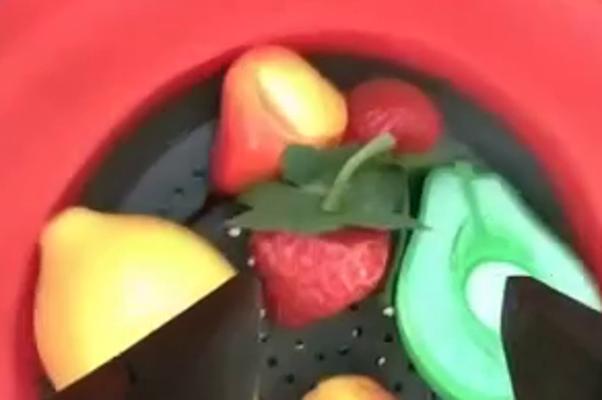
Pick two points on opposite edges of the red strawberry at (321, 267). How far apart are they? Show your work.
Real span ~ 2.0 cm
Opposite edges: (320, 233), (323, 315)
Apparent span = sqrt((323 - 320)**2 + (315 - 233)**2) = 82 px
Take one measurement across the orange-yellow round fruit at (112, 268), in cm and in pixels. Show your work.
Real span ~ 3.5 cm
Opposite edges: (35, 320), (178, 225)
Apparent span = sqrt((178 - 35)**2 + (320 - 225)**2) = 172 px
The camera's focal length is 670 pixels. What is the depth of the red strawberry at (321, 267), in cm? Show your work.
Depth = focal length * real span / apparent span = 670 * 2.0 / 82 = 16.3 cm
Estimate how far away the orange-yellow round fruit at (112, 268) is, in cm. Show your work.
Depth = focal length * real span / apparent span = 670 * 3.5 / 172 = 13.6 cm
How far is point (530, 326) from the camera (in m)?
0.091
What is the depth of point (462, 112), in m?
0.170
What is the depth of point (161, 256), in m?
0.139
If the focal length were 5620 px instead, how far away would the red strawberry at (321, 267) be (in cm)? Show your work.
Depth = focal length * real span / apparent span = 5620 * 2.0 / 82 = 137.1 cm
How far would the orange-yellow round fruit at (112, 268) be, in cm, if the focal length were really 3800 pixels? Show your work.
Depth = focal length * real span / apparent span = 3800 * 3.5 / 172 = 77.3 cm
